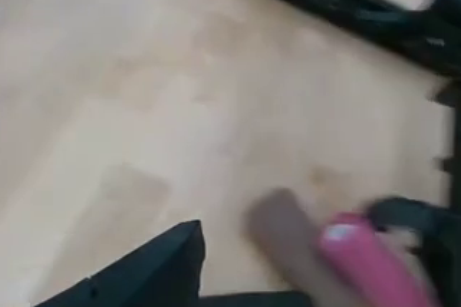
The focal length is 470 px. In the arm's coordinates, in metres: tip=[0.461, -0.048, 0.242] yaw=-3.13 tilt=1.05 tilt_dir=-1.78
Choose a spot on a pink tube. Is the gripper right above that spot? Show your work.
Pink tube: pixel (384, 277)
Spot straight below the gripper: below the image
Offset right in the image ≈ 0.137 m
Offset up in the image ≈ 0.083 m
Image right, in the arm's axes = (cos(yaw), sin(yaw)) = (cos(-3.13), sin(-3.13)) = (-1.000, -0.012)
Image up, in the arm's axes = (-sin(yaw), cos(yaw)) = (0.012, -1.000)
Move = offset right × image right + offset up × image up = 0.137 × (-1.000, -0.012) + 0.083 × (0.012, -1.000) = (-0.136, -0.085) m
Goal = tip + move = (0.461, -0.048) + (-0.136, -0.085) = (0.325, -0.133) m
Distance to move = √((-0.136)² + (-0.085)²) = 0.160 m
Lined up (within 0.02 m)? 0.160 ≥ 0.02, so no
